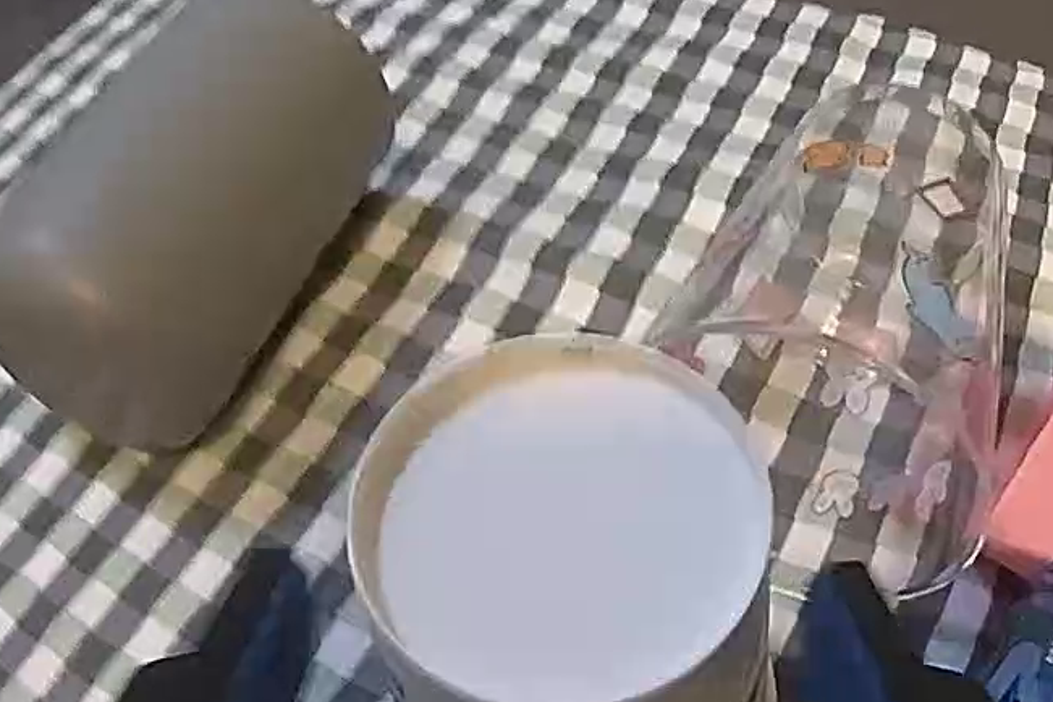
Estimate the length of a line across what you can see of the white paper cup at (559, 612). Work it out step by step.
Physical size ~ 4.7 cm
Edges: (367, 615), (768, 609)
Apparent size = sqrt((768 - 367)**2 + (615 - 609)**2) = 401 px
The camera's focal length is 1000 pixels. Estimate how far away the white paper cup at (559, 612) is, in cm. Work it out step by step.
Distance = focal length * physical size / apparent size = 1000 * 4.7 / 401 = 11.7 cm
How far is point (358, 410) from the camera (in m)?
0.23
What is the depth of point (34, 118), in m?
0.32
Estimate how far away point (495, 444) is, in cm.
12.7
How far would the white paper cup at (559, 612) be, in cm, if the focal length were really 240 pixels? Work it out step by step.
Distance = focal length * physical size / apparent size = 240 * 4.7 / 401 = 2.8 cm
